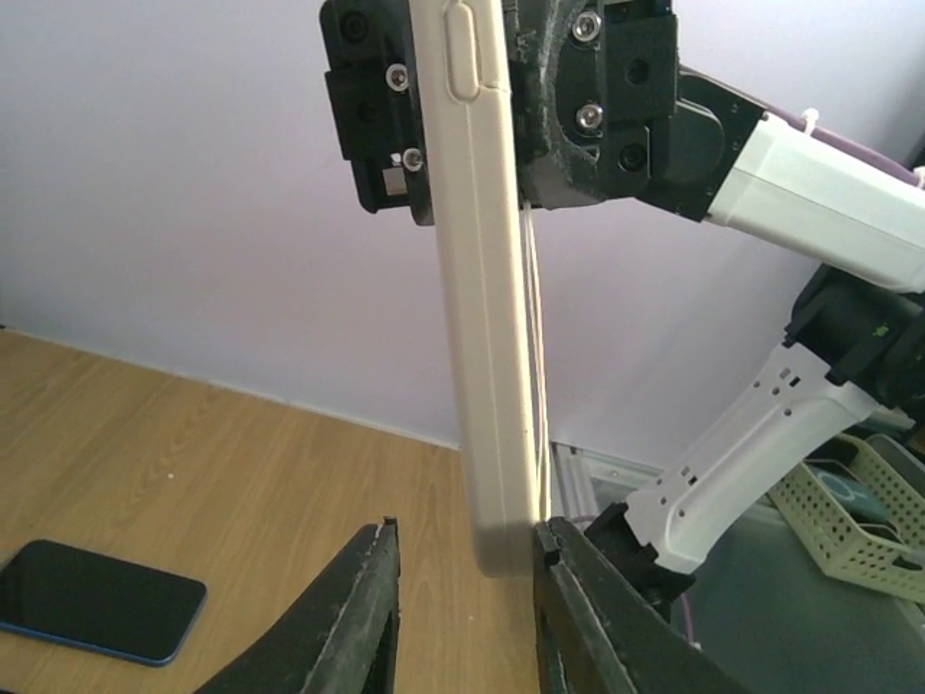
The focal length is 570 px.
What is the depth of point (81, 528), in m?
0.483
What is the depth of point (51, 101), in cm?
59.8
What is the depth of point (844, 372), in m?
0.374
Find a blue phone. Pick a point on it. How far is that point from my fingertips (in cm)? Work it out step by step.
Where the fingertips would meet: at (464, 556), depth ≈ 9.5 cm
Blue phone: at (68, 596), depth ≈ 42.4 cm
Forward = object depth - fingertip depth = 42.4 - 9.5 = 32.9 cm
Right of the fingertips ≈ -29.7 cm
Down from the fingertips ≈ 15.0 cm
Straight-line distance = √(forward² + right² + down²) = √(32.9² + (-29.7)² + 15.0²) = 46.8 cm
